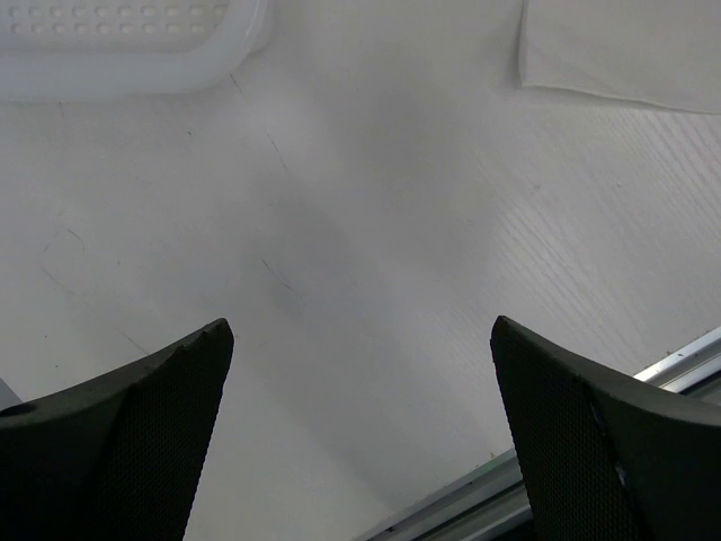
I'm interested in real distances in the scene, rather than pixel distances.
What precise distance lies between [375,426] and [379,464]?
3.1cm

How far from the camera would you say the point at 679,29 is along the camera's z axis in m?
0.215

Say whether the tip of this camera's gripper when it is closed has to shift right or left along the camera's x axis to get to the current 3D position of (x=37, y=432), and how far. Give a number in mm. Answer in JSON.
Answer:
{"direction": "left", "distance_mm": 45}

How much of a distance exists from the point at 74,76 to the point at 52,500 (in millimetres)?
167

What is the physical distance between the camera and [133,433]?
0.087m

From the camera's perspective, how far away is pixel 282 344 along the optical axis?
0.302m

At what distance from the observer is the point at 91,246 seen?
0.312 m

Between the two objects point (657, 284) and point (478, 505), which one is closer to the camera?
point (657, 284)

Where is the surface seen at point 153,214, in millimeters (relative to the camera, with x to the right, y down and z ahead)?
(-142, -37, 296)

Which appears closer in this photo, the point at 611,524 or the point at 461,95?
the point at 611,524

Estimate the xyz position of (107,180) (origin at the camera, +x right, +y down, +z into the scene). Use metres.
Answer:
(-0.174, -0.060, 0.297)

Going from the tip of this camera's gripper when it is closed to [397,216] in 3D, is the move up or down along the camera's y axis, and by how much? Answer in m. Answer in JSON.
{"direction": "up", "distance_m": 0.050}

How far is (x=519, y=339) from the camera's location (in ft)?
0.400

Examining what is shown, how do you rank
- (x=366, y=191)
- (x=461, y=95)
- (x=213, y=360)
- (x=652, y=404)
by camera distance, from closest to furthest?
(x=652, y=404)
(x=213, y=360)
(x=461, y=95)
(x=366, y=191)

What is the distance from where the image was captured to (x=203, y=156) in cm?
28.0

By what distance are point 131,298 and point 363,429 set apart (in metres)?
0.191

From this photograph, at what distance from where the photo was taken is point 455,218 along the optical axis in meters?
0.259

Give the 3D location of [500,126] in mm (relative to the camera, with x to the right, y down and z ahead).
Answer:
(76, -79, 242)

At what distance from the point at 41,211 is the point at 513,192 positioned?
1.058 feet

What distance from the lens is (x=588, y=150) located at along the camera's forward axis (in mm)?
237

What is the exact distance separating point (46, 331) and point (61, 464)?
1.108ft

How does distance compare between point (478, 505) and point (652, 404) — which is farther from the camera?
point (478, 505)

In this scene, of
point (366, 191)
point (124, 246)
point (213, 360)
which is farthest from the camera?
point (124, 246)

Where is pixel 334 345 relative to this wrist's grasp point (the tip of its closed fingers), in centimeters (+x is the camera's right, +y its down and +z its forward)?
(-1.8, 3.3, 14.5)

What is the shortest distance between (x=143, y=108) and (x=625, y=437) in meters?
0.306

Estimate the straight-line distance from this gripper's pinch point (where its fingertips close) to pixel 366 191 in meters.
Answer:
0.133

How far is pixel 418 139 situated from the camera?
0.252 m
